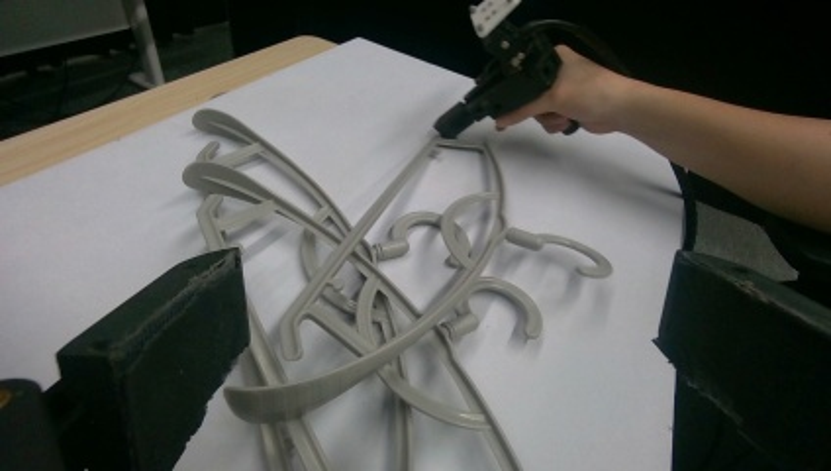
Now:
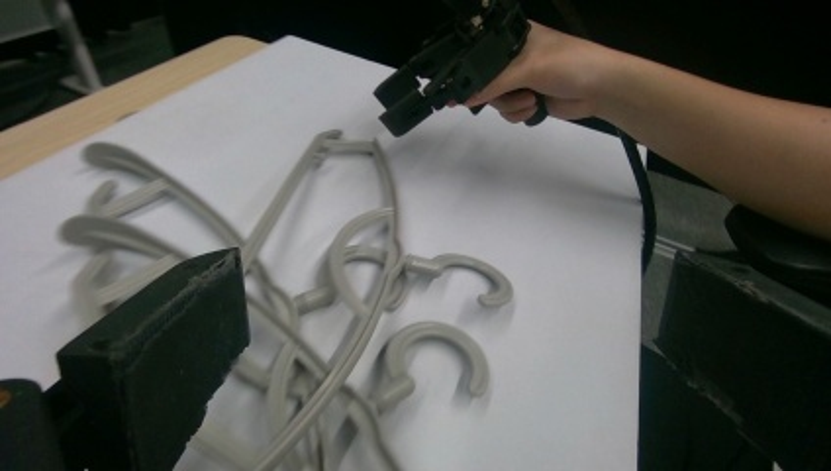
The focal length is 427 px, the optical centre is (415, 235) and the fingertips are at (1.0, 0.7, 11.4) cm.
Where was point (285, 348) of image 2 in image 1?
[368, 281]
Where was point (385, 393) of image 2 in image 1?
[455, 325]
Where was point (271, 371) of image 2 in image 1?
[357, 298]
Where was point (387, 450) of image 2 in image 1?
[458, 367]
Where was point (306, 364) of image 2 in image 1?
[387, 294]
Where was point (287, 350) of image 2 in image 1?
[370, 282]
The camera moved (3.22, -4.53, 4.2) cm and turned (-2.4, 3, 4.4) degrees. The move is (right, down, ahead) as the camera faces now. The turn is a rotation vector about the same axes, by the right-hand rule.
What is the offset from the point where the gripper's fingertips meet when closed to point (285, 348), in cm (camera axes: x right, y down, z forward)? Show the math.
Same point in image 1: (368, 281)
Lens distortion: small
Without the rotation = (368, 281) rotated by (2.4, -3, -4.4) degrees = (348, 268)
Parallax in y = 268 - 348 = -80 px
Pixels from centre = 268 - 235 = 33 px
Depth = (focal length * move down - pixels from centre * move ahead) / parallax = (427 * (-4.53) - 33 * 4.2) / (-80) = (-1934.31 - 138.6) / (-80) = -2072.91 / (-80) = 25.9 cm
Right of the camera = (x - centre x) * depth / focal length = (285 - 415) * 25.9 / 427 = -7.9 cm
Down from the camera = (y - centre y) * depth / focal length = (348 - 235) * 25.9 / 427 = 6.9 cm
Offset = (right, down, depth) - fingertips = (-7.9, 6.9, 25.9) - (1.0, 0.7, 11.4) = (-8.9, 6.2, 14.5) cm
Is that point where the fingertips would close? no
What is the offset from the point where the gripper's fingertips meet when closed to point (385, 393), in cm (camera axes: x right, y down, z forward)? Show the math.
Same point in image 1: (455, 325)
Lens distortion: small
Without the rotation = (455, 325) rotated by (2.4, -3, -4.4) degrees = (438, 304)
Parallax in y = 304 - 393 = -89 px
Pixels from centre = 304 - 235 = 69 px
Depth = (focal length * move down - pixels from centre * move ahead) / parallax = (427 * (-4.53) - 69 * 4.2) / (-89) = (-1934.31 - 289.8) / (-89) = -2224.11 / (-89) = 25.0 cm
Right of the camera = (x - centre x) * depth / focal length = (385 - 415) * 25.0 / 427 = -1.8 cm
Down from the camera = (y - centre y) * depth / focal length = (393 - 235) * 25.0 / 427 = 9.3 cm
Offset = (right, down, depth) - fingertips = (-1.8, 9.3, 25.0) - (1.0, 0.7, 11.4) = (-2.8, 8.6, 13.6) cm
Is that point where the fingertips would close? no
